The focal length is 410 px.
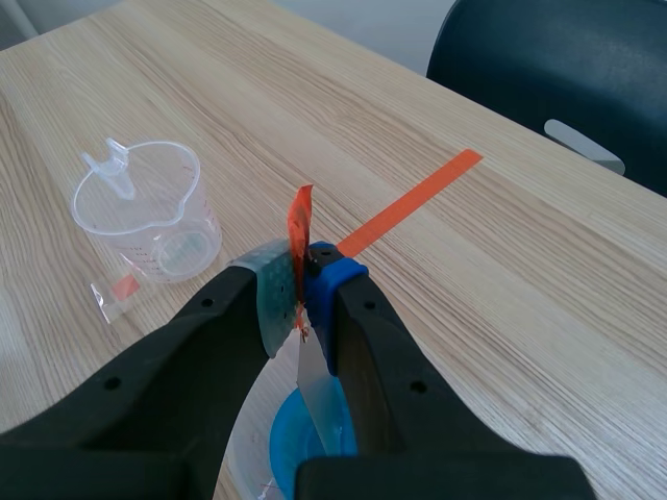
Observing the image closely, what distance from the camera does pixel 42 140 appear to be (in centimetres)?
48.2

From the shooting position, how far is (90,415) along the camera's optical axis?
2.29 inches

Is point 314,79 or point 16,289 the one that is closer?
point 16,289

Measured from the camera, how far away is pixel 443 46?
0.583 metres

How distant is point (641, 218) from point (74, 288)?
499mm

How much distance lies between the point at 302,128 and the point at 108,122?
0.799 ft

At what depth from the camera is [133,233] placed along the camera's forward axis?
28.1 cm

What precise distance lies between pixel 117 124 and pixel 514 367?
498 millimetres

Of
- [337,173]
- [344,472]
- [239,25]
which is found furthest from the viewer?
[239,25]

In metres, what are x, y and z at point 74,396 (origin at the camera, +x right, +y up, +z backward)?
(-0.041, -0.023, -0.062)

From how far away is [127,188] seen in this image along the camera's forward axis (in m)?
0.328

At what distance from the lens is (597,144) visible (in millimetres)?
473

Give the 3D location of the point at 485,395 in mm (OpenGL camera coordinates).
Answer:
(99, -101, -277)

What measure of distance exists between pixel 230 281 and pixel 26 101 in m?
0.615

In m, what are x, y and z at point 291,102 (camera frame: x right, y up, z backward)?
(-0.058, 0.171, -0.480)

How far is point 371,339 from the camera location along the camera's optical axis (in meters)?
0.077

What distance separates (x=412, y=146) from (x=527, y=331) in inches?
8.52

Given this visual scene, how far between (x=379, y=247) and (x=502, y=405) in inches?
6.05

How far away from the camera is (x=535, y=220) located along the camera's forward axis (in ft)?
1.163

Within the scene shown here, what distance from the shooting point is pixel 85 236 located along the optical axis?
1.280 feet

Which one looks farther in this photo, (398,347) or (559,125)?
(559,125)

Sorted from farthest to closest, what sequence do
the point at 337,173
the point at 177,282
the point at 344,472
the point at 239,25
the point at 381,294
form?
the point at 239,25
the point at 337,173
the point at 177,282
the point at 381,294
the point at 344,472

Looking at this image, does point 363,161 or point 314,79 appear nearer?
point 363,161
